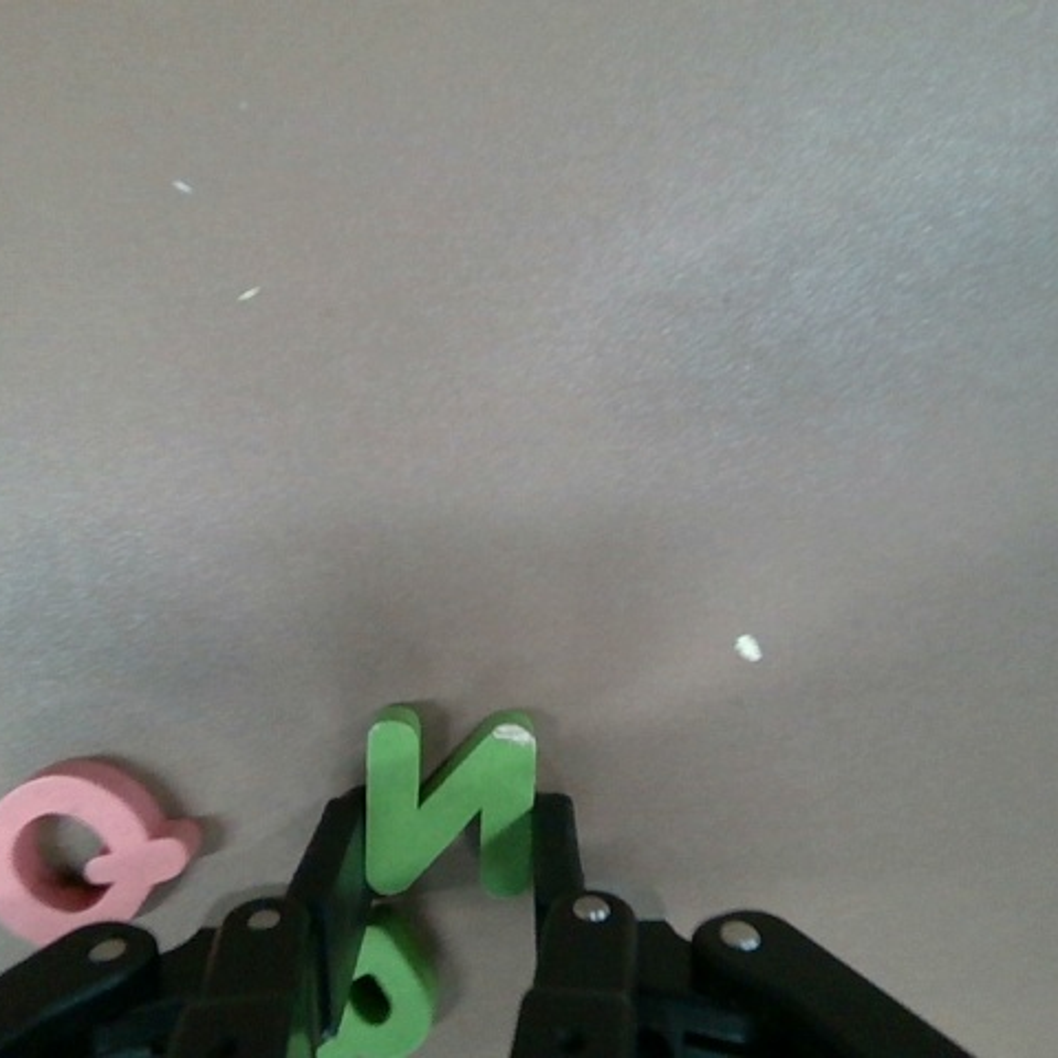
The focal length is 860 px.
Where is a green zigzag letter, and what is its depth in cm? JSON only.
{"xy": [486, 781], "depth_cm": 14.5}
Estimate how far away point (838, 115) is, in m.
0.144
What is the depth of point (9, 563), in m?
0.155
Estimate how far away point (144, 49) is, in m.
0.148
